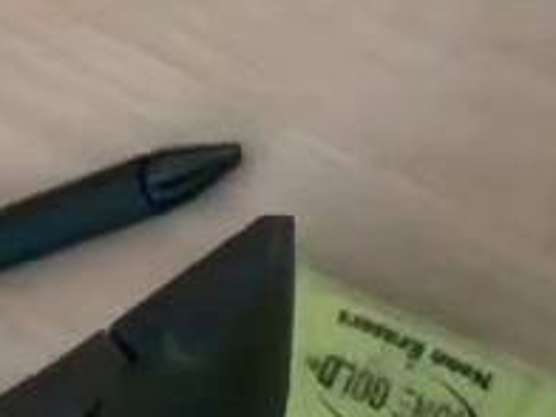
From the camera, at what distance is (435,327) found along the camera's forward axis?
0.429 ft

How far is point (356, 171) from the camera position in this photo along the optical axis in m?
0.13

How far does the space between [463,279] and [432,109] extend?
24 mm

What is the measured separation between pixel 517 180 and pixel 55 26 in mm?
76

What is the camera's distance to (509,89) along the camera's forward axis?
0.12 m

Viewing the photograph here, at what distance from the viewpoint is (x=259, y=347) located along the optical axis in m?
0.09

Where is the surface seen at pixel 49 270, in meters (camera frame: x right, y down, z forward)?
(-0.036, 0.009, 0.153)

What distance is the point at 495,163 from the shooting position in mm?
126

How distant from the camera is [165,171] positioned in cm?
13.8

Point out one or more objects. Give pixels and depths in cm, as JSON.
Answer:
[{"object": "small yellow-green label", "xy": [421, 398], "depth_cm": 12.8}]

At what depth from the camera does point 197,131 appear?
0.462 feet

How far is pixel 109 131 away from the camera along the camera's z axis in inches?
5.74

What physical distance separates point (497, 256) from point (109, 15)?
69 millimetres

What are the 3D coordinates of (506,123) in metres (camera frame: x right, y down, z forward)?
(0.032, -0.012, 0.125)
